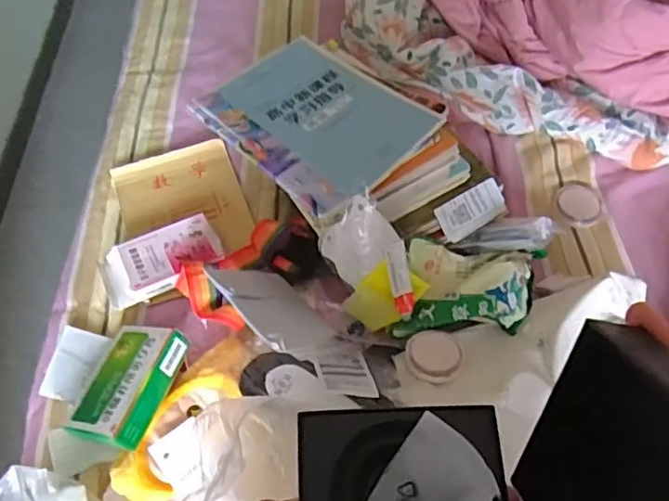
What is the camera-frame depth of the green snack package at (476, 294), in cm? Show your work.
Edges: (407, 253), (545, 253)
Real size across the view ≈ 18.3 cm
Size in pixels = 545 − 407 = 138 px
Focal length ≈ 590 px
Distance from the camera = focal length × real size ÷ size in pixels = 590 × 18.3 ÷ 138 = 78.2 cm
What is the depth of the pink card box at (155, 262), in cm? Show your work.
Edges: (105, 285), (220, 240)
Real size across the view ≈ 18.4 cm
Size in pixels = √((220 − 105)² + (285 − 240)²) = 123 px
Distance from the camera = focal length × real size ÷ size in pixels = 590 × 18.4 ÷ 123 = 88.3 cm
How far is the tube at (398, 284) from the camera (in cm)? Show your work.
Edges: (393, 243), (407, 318)
Real size across the view ≈ 10.1 cm
Size in pixels = √((407 − 393)² + (318 − 243)²) = 76 px
Distance from the camera = focal length × real size ÷ size in pixels = 590 × 10.1 ÷ 76 = 78.4 cm
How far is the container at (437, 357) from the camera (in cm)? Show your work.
Edges: (405, 357), (463, 357)
Real size across the view ≈ 7.2 cm
Size in pixels = 463 − 405 = 58 px
Distance from the camera = focal length × real size ÷ size in pixels = 590 × 7.2 ÷ 58 = 73.2 cm
